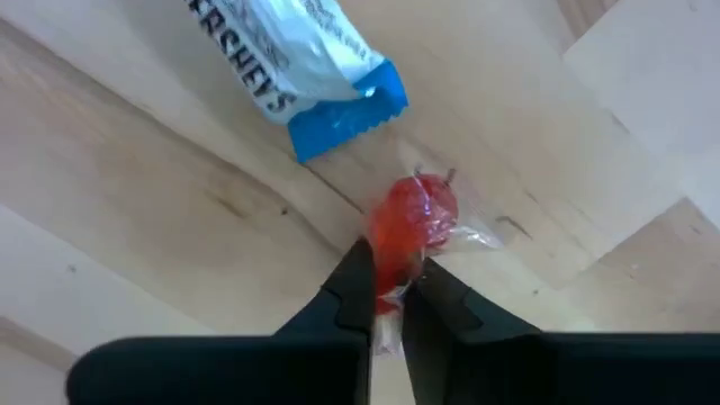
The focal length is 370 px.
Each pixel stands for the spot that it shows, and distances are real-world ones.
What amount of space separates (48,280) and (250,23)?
10.8 cm

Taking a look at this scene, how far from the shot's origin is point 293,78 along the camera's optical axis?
71mm

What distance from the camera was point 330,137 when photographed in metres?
0.08

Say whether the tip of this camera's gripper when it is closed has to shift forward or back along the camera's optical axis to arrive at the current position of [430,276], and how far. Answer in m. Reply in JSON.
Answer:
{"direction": "back", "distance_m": 0.029}

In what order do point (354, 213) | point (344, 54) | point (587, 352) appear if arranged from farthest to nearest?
point (354, 213)
point (344, 54)
point (587, 352)

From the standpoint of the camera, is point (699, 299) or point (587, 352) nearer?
point (587, 352)

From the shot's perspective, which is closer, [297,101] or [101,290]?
[297,101]

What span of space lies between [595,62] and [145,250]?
0.424 ft

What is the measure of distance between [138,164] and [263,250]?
0.133 ft

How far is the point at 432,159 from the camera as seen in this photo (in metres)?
0.09

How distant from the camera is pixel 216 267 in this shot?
11.0 cm

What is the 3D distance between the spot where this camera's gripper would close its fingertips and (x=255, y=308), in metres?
0.05

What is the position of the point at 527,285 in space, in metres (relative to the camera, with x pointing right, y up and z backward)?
(0.051, -0.026, -0.110)

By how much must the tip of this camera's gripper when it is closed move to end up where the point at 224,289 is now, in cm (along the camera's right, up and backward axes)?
(-5.2, -0.9, -0.4)

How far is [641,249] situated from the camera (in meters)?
0.10

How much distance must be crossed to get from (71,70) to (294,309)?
0.285 ft

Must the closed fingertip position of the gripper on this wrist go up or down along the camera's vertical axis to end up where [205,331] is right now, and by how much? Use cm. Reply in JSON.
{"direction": "down", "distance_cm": 2.5}

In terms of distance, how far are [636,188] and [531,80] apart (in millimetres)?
43

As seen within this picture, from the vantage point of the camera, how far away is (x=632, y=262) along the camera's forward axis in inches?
4.16

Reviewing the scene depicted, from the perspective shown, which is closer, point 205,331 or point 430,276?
point 430,276

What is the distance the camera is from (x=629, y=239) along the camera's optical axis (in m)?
0.10

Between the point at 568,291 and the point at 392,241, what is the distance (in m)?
0.06

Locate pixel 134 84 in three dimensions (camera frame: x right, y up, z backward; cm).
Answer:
(-5.5, 2.8, -8.9)

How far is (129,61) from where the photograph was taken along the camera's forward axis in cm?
8.6

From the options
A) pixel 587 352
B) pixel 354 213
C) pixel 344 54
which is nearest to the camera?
pixel 587 352

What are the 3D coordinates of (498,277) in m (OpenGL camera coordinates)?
(0.042, -0.023, -0.109)

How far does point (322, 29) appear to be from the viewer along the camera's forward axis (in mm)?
66
